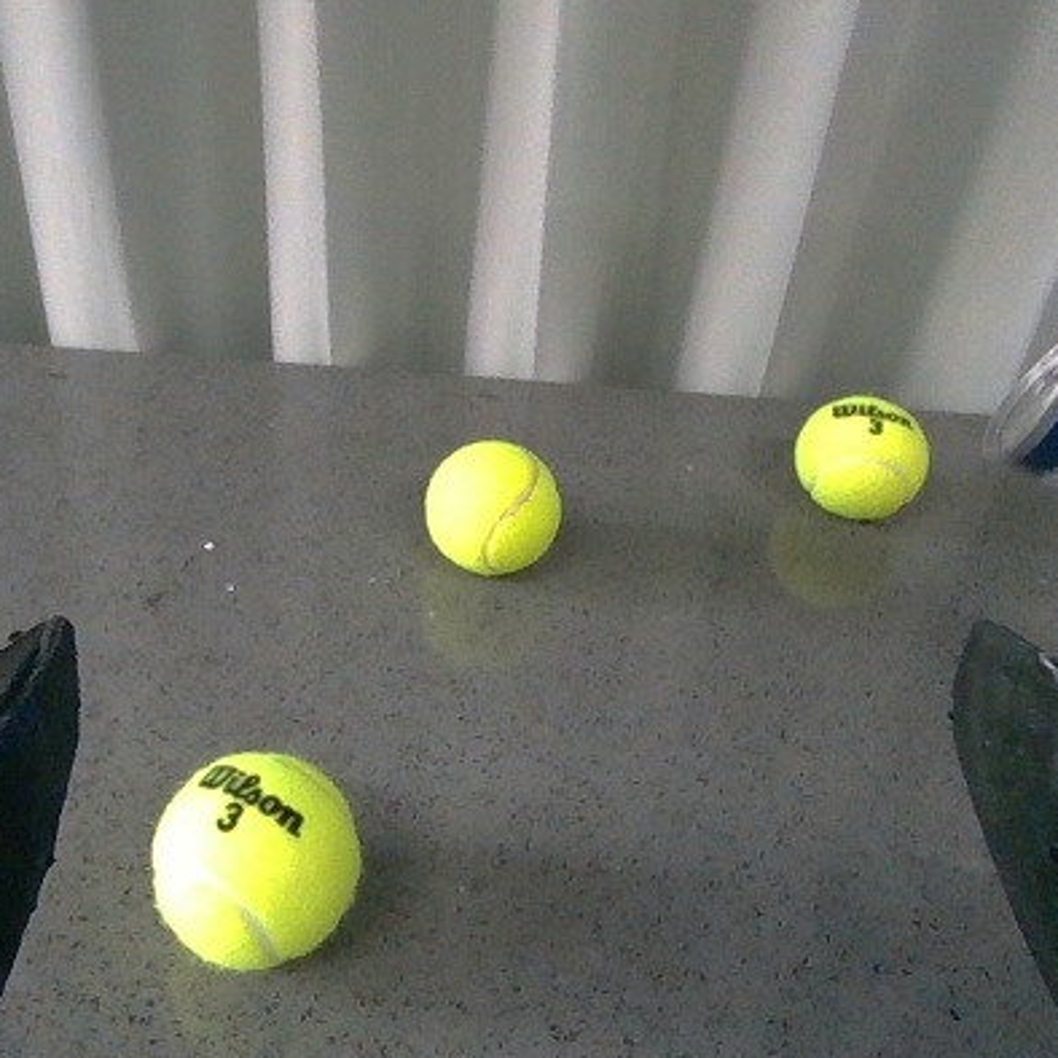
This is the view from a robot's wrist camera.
Let me know whether the tennis ball at (259, 855) exceeds 2.6 centimetres in width.
Answer: Yes.
camera to the tennis ball at (259, 855) distance pls
Answer in a sentence.
Answer: It's roughly 32.9 centimetres from the lens.
